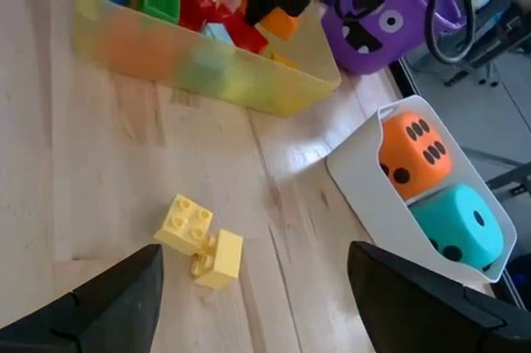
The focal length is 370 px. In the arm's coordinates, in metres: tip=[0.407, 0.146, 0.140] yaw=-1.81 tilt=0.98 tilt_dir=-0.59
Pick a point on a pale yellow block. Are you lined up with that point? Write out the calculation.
Pale yellow block: at (184, 227)
Going straight down, the gripper lands at: (134, 343)
Gap right in the image ≈ 0.020 m
Gap up in the image ≈ 0.076 m
Image right, in the arm's axes = (cos(yaw), sin(yaw)) = (cos(-1.81), sin(-1.81)) = (-0.237, -0.972)
Image up, in the arm's axes = (-sin(yaw), cos(yaw)) = (0.972, -0.237)
Move = gap right × image right + gap up × image up = 0.020 × (-0.237, -0.972) + 0.076 × (0.972, -0.237) = (0.069, -0.037) m
Goal = tip + move = (0.407, 0.146) + (0.069, -0.037) = (0.476, 0.109) m
Distance to move = √(0.069² + (-0.037)²) = 0.078 m
Lined up (within 0.02 m)? 0.078 ≥ 0.02, so no
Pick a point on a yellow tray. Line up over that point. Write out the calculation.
Yellow tray: at (147, 49)
Going straight down, the gripper lands at: (134, 343)
Gap right in the image ≈ -0.029 m, after correcting for the viewing angle (in raw pixels, the point is right of the landing spot)
Gap up in the image ≈ 0.213 m
Image right, in the arm's axes = (cos(yaw), sin(yaw)) = (cos(-1.81), sin(-1.81)) = (-0.237, -0.972)
Image up, in the arm's axes = (-sin(yaw), cos(yaw)) = (0.972, -0.237)
Move = gap right × image right + gap up × image up = -0.029 × (-0.237, -0.972) + 0.213 × (0.972, -0.237) = (0.214, -0.022) m
Goal = tip + move = (0.407, 0.146) + (0.214, -0.022) = (0.621, 0.124) m
Distance to move = √(0.214² + (-0.022)²) = 0.215 m
Already lined up (within 0.02 m)? 0.215 ≥ 0.02, so no
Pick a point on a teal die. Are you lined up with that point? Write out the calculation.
Teal die: at (453, 214)
Going straight down, the gripper lands at: (134, 343)
Gap right in the image ≈ 0.272 m
Gap up in the image ≈ 0.127 m
Image right, in the arm's axes = (cos(yaw), sin(yaw)) = (cos(-1.81), sin(-1.81)) = (-0.237, -0.972)
Image up, in the arm's axes = (-sin(yaw), cos(yaw)) = (0.972, -0.237)
Move = gap right × image right + gap up × image up = 0.272 × (-0.237, -0.972) + 0.127 × (0.972, -0.237) = (0.059, -0.294) m
Goal = tip + move = (0.407, 0.146) + (0.059, -0.294) = (0.466, -0.148) m
Distance to move = √(0.059² + (-0.294)²) = 0.300 m
Lined up (within 0.02 m)? 0.300 ≥ 0.02, so no
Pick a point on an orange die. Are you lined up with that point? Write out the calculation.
Orange die: at (416, 164)
Going straight down, the gripper lands at: (134, 343)
Gap right in the image ≈ 0.237 m
Gap up in the image ≈ 0.174 m
Image right, in the arm's axes = (cos(yaw), sin(yaw)) = (cos(-1.81), sin(-1.81)) = (-0.237, -0.972)
Image up, in the arm's axes = (-sin(yaw), cos(yaw)) = (0.972, -0.237)
Move = gap right × image right + gap up × image up = 0.237 × (-0.237, -0.972) + 0.174 × (0.972, -0.237) = (0.113, -0.272) m
Goal = tip + move = (0.407, 0.146) + (0.113, -0.272) = (0.520, -0.126) m
Distance to move = √(0.113² + (-0.272)²) = 0.295 m
Lined up (within 0.02 m)? 0.295 ≥ 0.02, so no
